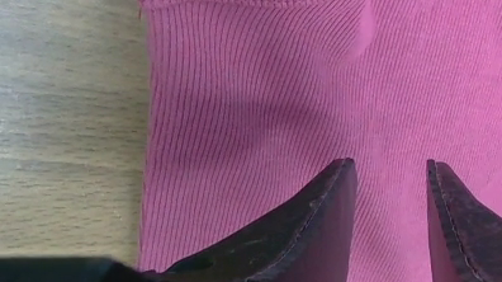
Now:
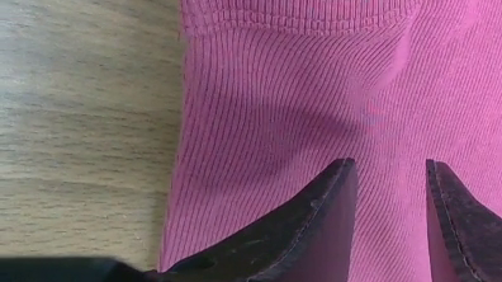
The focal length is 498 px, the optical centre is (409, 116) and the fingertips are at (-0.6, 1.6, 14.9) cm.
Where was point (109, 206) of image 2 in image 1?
[87, 184]
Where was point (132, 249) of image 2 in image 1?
[113, 227]
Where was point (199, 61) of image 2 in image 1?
[159, 35]
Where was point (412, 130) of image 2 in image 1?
[385, 104]
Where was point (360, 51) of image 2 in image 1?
[323, 24]
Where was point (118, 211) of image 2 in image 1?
[96, 189]
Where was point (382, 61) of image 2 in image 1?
[346, 34]
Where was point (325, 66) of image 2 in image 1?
[288, 40]
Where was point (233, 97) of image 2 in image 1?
[197, 71]
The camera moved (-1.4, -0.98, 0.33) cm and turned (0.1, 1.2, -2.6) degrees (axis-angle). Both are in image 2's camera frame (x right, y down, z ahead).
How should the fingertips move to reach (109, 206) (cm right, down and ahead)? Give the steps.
Same point in image 1: (87, 184)
Lens distortion: small
Corrected for the turn = (87, 184) rotated by (-0.1, -1.2, 2.6) degrees = (69, 171)
Disparity in x = 69 - 109 = -40 px
Pixels from centre = 69 - 409 = -340 px
Depth = (focal length * move right - pixels from centre * move ahead) / disparity = (498 * (-1.4) - (-340) * 0.33) / (-40) = (-697.2 - (-112.2)) / (-40) = -585 / (-40) = 14.6 cm
Right of the camera = (x - centre x) * depth / focal length = (109 - 409) * 14.6 / 498 = -8.8 cm
Down from the camera = (y - centre y) * depth / focal length = (206 - 116) * 14.6 / 498 = 2.6 cm
Offset = (right, down, depth) - fingertips = (-8.8, 2.6, 14.6) - (-0.6, 1.6, 14.9) = (-8.2, 1.0, -0.3) cm
Between the fingers? no
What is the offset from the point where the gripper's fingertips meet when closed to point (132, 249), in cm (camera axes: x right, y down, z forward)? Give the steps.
Same point in image 1: (113, 227)
Lens distortion: small
Corrected for the turn = (113, 227) rotated by (-0.1, -1.2, 2.6) degrees = (94, 215)
Disparity in x = 94 - 132 = -38 px
Pixels from centre = 94 - 409 = -315 px
Depth = (focal length * move right - pixels from centre * move ahead) / disparity = (498 * (-1.4) - (-315) * 0.33) / (-38) = (-697.2 - (-103.95)) / (-38) = -593.25 / (-38) = 15.6 cm
Right of the camera = (x - centre x) * depth / focal length = (132 - 409) * 15.6 / 498 = -8.7 cm
Down from the camera = (y - centre y) * depth / focal length = (249 - 116) * 15.6 / 498 = 4.2 cm
Offset = (right, down, depth) - fingertips = (-8.7, 4.2, 15.6) - (-0.6, 1.6, 14.9) = (-8.1, 2.6, 0.7) cm
Between the fingers? no
